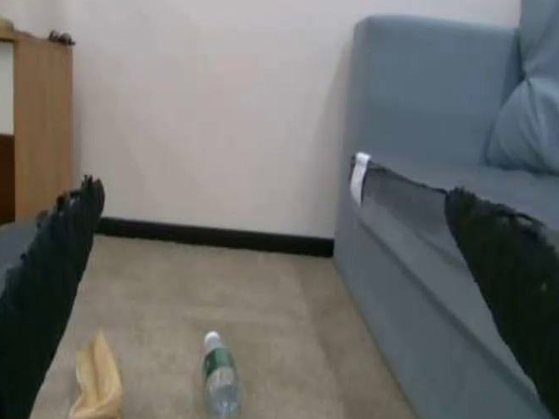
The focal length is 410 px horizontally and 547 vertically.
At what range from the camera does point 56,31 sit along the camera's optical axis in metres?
1.159

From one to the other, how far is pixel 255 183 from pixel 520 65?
30.65 inches

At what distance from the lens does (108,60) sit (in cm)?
119.3

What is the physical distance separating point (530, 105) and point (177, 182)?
3.209ft

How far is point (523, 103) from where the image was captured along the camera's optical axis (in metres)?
1.104

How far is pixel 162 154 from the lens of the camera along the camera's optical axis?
125.8 cm

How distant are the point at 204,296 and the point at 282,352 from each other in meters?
0.256

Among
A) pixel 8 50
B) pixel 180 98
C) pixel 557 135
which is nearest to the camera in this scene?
pixel 8 50

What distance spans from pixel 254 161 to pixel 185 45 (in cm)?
34.5

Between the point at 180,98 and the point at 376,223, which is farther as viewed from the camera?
the point at 180,98

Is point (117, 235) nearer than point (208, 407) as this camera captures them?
No

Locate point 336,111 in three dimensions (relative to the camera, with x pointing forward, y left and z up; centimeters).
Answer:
(131.0, -17.5, 23.2)

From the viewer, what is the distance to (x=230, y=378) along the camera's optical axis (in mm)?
661

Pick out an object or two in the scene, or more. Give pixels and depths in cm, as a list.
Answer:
- paper [98,392]: 58.2 cm

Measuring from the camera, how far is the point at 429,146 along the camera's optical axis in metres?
1.160

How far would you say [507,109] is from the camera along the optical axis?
1.140 meters

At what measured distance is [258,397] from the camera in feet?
2.391

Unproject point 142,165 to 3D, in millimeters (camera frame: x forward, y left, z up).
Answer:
(1254, 434, 105)
